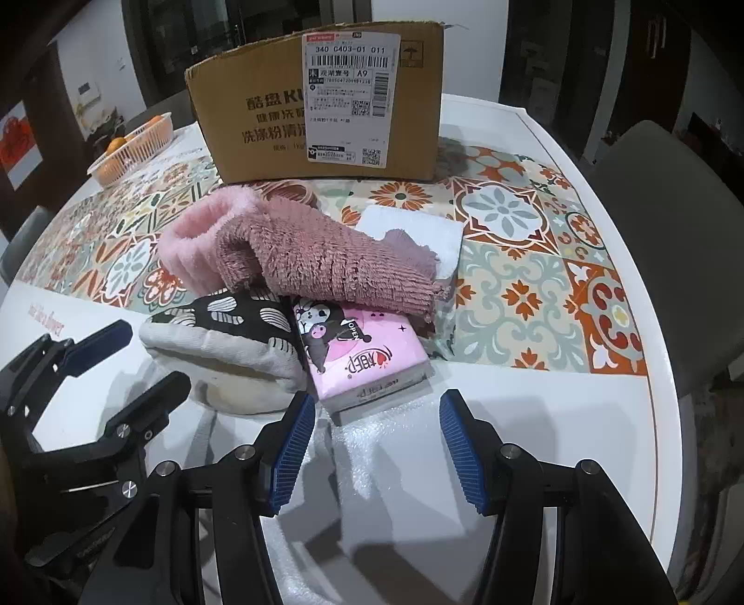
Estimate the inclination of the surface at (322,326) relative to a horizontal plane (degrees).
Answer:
4°.
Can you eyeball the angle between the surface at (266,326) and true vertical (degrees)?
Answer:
50°.
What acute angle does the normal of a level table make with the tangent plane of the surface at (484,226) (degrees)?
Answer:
90°.
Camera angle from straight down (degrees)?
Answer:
36°.
